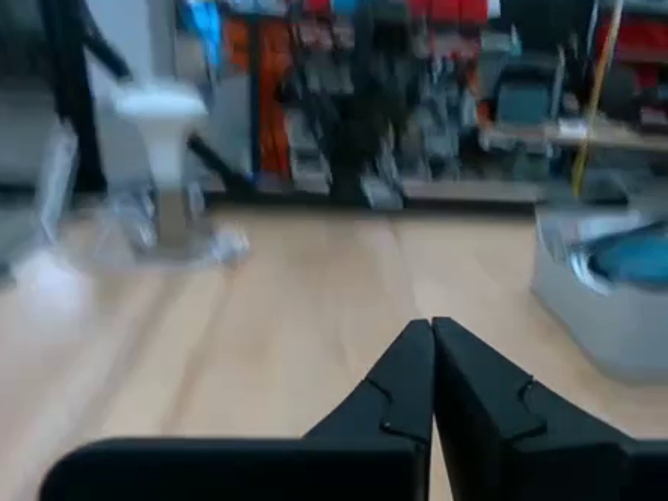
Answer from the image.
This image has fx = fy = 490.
Q1. depth from camera for the surface at 85,408
I need it in centimetres. A rough figure will do.
A1. It's roughly 34 centimeters from the lens.

Q2. depth from camera for the surface at 133,162
I need it in centimetres. A rough figure will do.
A2. It's roughly 70 centimeters from the lens.

Q3. depth from camera for the surface at 115,282
I need it in centimetres. A rough figure will do.
A3. It's roughly 50 centimeters from the lens.

Q4. depth from camera for the surface at 58,394
I need it in centimetres. A rough figure will do.
A4. It's roughly 35 centimeters from the lens.

Q5. depth from camera for the surface at 404,261
I need it in centimetres. A rough figure will do.
A5. It's roughly 57 centimeters from the lens.

Q6. depth from camera for the surface at 306,299
I need it in centimetres. A rough figure will do.
A6. It's roughly 48 centimeters from the lens.

